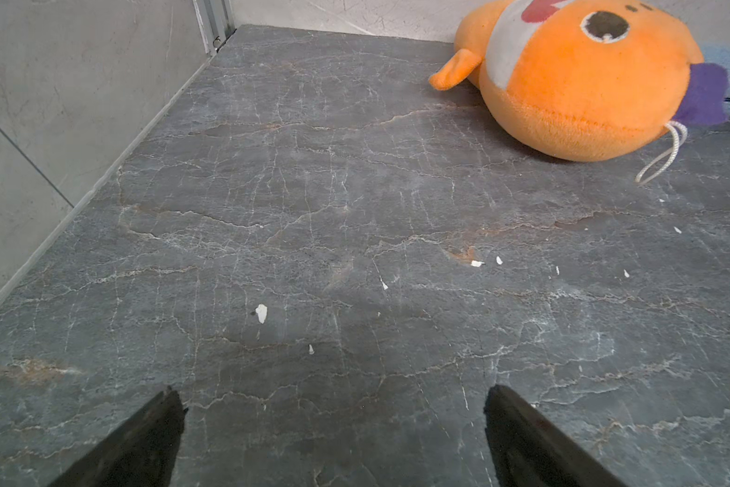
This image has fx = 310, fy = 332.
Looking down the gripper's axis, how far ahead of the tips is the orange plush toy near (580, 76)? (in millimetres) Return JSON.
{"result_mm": 131}
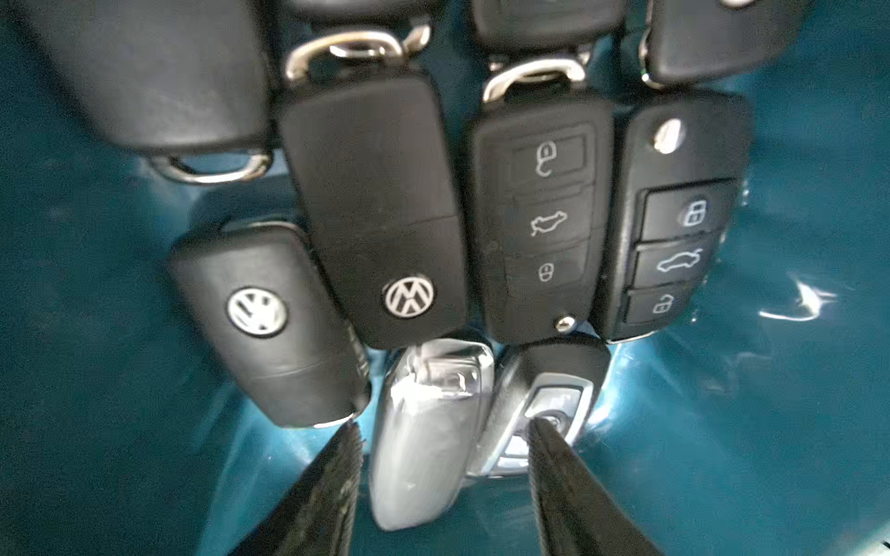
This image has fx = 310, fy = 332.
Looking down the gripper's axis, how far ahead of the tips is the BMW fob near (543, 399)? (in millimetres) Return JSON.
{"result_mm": 7}
